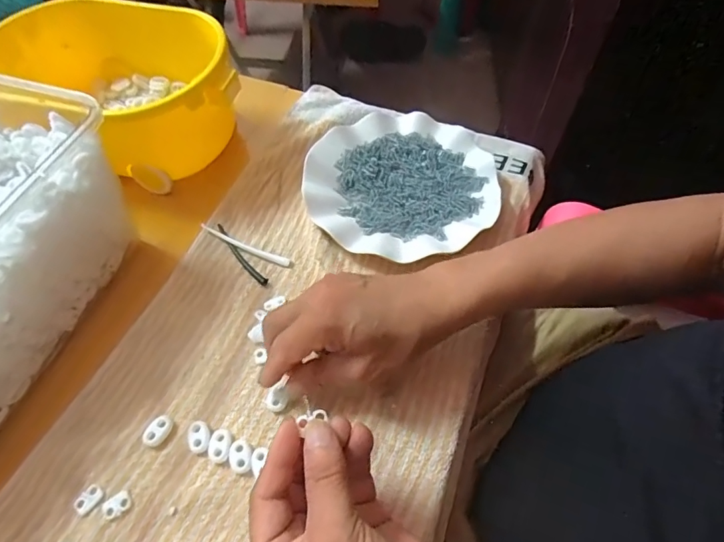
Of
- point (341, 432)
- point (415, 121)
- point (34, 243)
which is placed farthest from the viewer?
point (415, 121)

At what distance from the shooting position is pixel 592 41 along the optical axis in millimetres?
1067

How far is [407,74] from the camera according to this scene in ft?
4.899

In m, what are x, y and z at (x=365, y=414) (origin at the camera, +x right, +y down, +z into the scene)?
(0.002, 0.105, 0.333)

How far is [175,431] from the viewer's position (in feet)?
1.094

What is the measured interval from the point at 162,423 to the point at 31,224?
0.163 meters

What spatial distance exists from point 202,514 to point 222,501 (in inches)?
0.58

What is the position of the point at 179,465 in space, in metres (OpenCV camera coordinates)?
(-0.128, 0.137, 0.320)

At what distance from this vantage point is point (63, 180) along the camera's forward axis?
0.312 m

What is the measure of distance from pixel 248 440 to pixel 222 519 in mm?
52

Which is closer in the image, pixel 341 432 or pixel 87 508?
pixel 341 432

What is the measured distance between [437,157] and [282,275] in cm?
19.8

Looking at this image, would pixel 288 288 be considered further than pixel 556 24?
No

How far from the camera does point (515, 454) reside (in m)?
0.362

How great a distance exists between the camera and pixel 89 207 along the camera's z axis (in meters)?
0.334

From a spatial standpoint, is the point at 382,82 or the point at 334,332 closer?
the point at 334,332

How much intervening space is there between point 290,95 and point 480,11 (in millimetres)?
1060

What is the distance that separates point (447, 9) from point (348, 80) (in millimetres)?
357

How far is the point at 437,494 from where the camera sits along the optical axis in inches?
12.18

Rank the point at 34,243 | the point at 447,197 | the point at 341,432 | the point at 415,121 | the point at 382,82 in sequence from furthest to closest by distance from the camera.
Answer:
the point at 382,82
the point at 415,121
the point at 447,197
the point at 34,243
the point at 341,432

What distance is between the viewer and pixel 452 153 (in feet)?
1.508

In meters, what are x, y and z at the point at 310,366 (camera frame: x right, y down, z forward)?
(-0.036, 0.067, 0.319)

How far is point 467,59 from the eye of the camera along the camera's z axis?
4.774 ft
